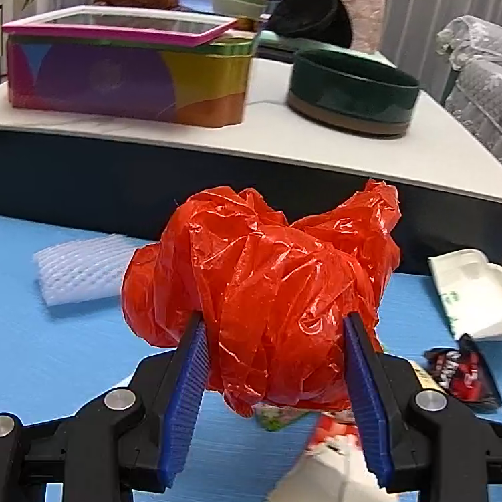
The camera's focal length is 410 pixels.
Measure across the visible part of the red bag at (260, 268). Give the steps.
True size ~ 6.5 cm
Endpoints: (258, 193), (266, 401)
Size in the image = sqrt((266 - 258)**2 + (401 - 193)**2) = 208 px
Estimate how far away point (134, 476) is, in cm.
6.2
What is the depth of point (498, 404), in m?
0.260
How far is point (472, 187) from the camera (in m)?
0.346
